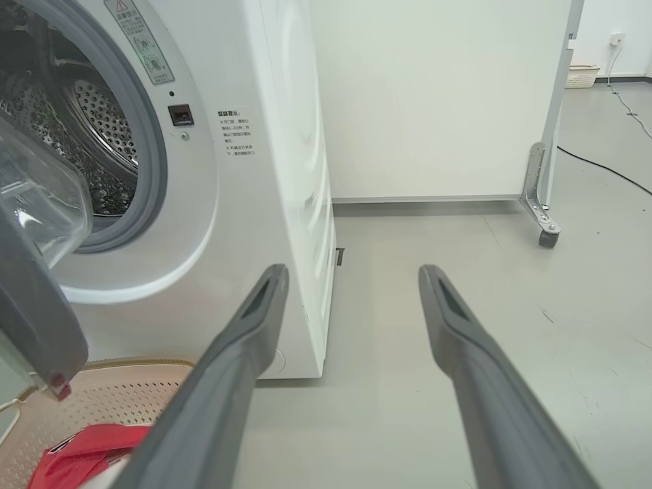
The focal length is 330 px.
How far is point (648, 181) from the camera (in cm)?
111.0
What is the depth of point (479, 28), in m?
0.73
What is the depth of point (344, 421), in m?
0.52
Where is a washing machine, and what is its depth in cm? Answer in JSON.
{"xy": [160, 89], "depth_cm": 32.0}
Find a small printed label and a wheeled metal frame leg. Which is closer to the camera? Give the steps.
Small printed label: pixel (233, 121), depth: about 31.9 cm
Wheeled metal frame leg: pixel (532, 204), depth: about 93.1 cm
Compare the depths: 31.9 < 93.1
Answer: small printed label
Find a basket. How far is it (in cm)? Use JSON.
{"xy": [121, 394], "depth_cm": 49.8}
